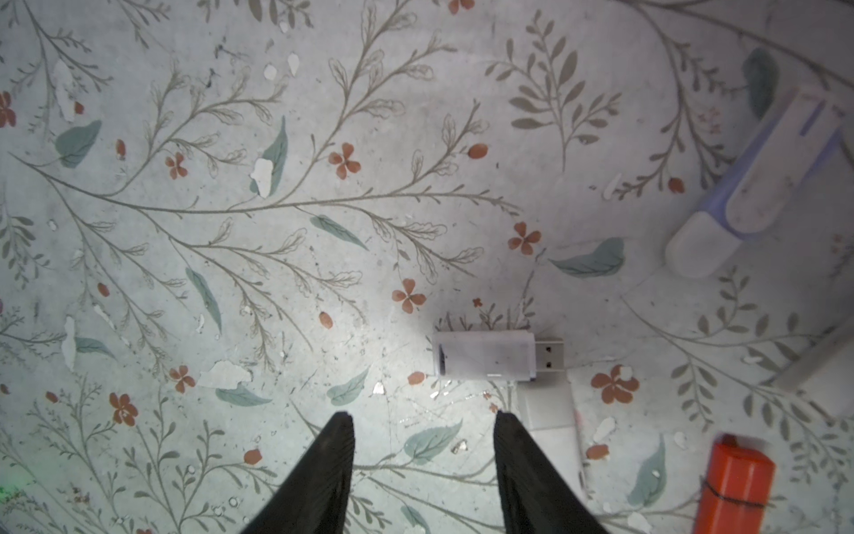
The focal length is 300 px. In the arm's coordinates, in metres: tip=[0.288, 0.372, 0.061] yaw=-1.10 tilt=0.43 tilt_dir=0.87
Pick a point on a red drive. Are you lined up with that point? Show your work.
Red drive: at (739, 477)
Going straight down, the gripper lands at: (440, 376)
Gap right in the image ≈ 0.115 m
Gap up in the image ≈ -0.026 m
Image right, in the arm's axes = (cos(yaw), sin(yaw)) = (cos(-1.10), sin(-1.10)) = (0.454, -0.891)
Image up, in the arm's axes = (-sin(yaw), cos(yaw)) = (0.891, 0.454)
Move = gap right * image right + gap up * image up = 0.115 * (0.454, -0.891) + (-0.026) * (0.891, 0.454) = (0.029, -0.114) m
Target = tip + move = (0.288, 0.372) + (0.029, -0.114) = (0.317, 0.258) m
Distance to move = sqrt(0.029^2 + (-0.114)^2) = 0.118 m
Lined up (within 0.02 m)? 0.118 >= 0.02, so no
